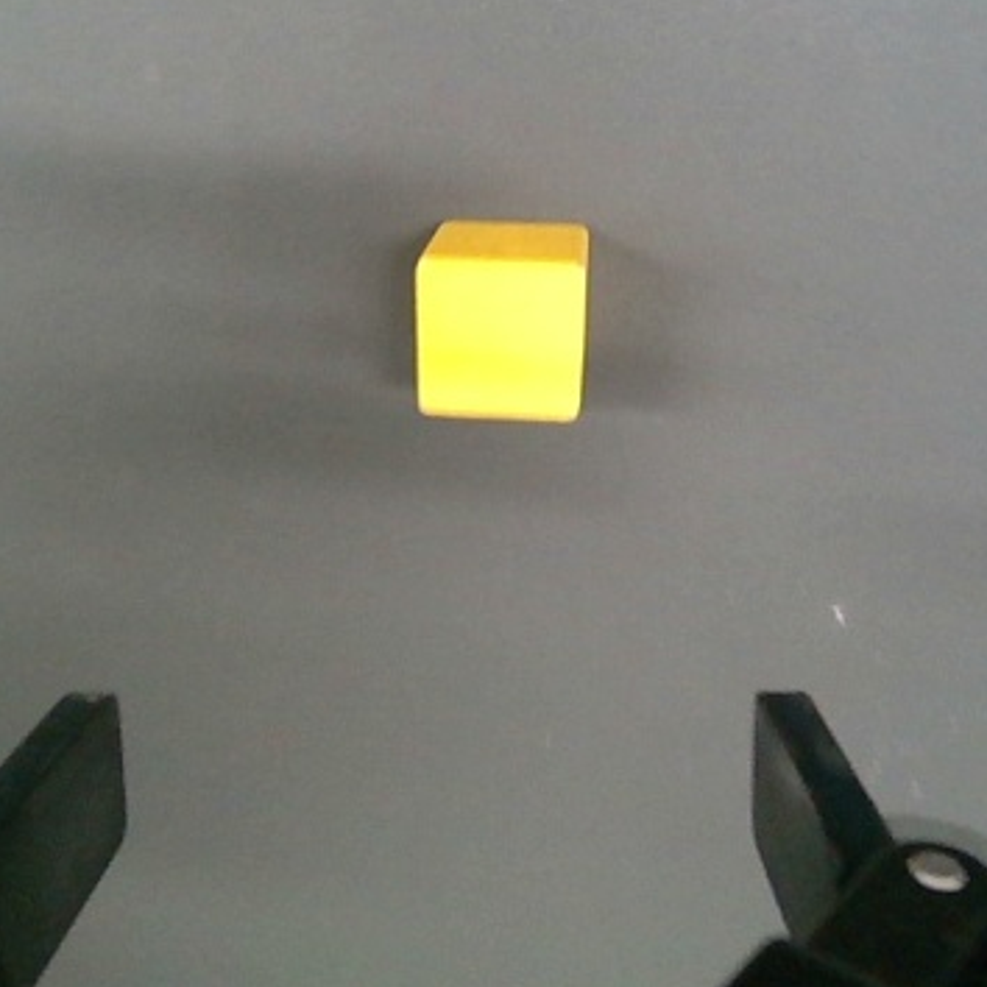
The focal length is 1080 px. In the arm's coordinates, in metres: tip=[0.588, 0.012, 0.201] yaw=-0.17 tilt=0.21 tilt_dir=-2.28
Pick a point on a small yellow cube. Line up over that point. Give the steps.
Small yellow cube: at (500, 282)
Spot straight below the gripper: (504, 390)
Error right in the picture ≈ 0.000 m
Error up in the picture ≈ 0.032 m
Picture right, in the arm's axes = (cos(yaw), sin(yaw)) = (cos(-0.17), sin(-0.17)) = (0.986, -0.169)
Picture up, in the arm's axes = (-sin(yaw), cos(yaw)) = (0.169, 0.986)
Move = error right × picture right + error up × picture up = 0.000 × (0.986, -0.169) + 0.032 × (0.169, 0.986) = (0.005, 0.032) m
Goal = tip + move = (0.588, 0.012) + (0.005, 0.032) = (0.593, 0.044) m
Distance to move = √(0.005² + 0.032²) = 0.032 m
Lined up to begin with (within 0.02 m)? 0.032 ≥ 0.02, so no
